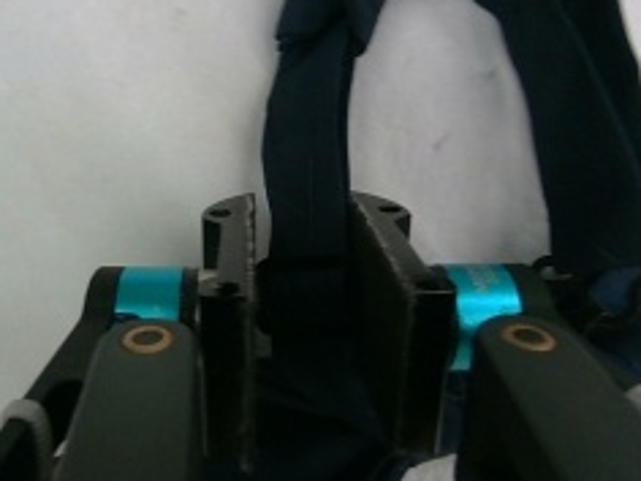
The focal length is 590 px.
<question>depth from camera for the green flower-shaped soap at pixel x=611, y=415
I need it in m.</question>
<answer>I'd need a view that shows the green flower-shaped soap, and this one doesn't.</answer>
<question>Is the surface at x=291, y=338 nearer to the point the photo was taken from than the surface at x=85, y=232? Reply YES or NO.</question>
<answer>YES.</answer>
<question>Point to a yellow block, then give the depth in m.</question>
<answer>I can't answer that: there isn't a yellow block in the photo.</answer>
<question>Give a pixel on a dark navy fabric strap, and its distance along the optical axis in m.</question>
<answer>x=566, y=82, 0.099 meters</answer>
